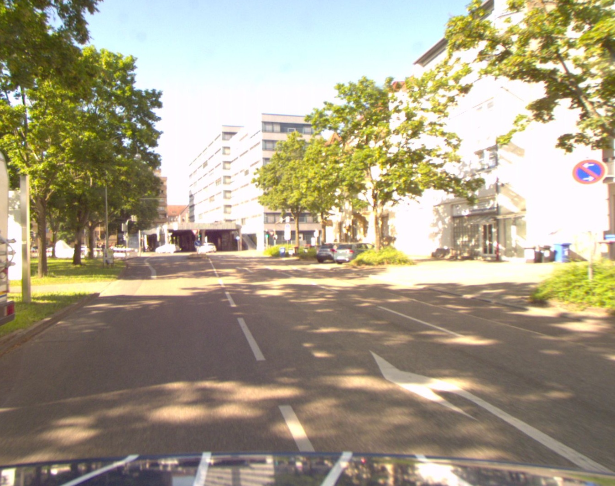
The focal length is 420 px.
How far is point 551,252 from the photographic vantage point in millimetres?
24944

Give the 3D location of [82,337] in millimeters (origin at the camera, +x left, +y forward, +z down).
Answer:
(4130, 6839, 1731)

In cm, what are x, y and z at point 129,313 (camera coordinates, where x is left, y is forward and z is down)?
(437, 939, 172)

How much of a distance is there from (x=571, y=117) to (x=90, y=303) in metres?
25.8

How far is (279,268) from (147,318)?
16977 millimetres

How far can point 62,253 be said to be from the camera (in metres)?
44.5

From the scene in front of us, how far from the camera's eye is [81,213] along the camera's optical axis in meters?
25.1

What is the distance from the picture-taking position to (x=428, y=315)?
10463 mm

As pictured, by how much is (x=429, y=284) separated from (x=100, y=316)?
12.4m

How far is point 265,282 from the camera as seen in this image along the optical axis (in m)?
16.8

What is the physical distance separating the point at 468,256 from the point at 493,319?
67.5ft

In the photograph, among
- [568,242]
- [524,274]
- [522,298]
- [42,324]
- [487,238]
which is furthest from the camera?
[487,238]

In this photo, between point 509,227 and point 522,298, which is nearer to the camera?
point 522,298

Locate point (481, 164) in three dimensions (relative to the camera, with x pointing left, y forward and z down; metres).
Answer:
(-10.29, 29.72, -4.96)

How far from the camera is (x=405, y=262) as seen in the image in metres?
26.4

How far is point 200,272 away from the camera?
21.5 m

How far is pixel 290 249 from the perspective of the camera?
142 ft

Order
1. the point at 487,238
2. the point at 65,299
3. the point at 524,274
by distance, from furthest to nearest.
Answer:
the point at 487,238
the point at 524,274
the point at 65,299

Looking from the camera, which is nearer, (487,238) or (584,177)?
(584,177)

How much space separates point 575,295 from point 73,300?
1245 centimetres

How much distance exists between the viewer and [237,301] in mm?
11100

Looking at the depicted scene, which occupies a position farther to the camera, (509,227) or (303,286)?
(509,227)

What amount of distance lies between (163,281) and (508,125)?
21.7 m
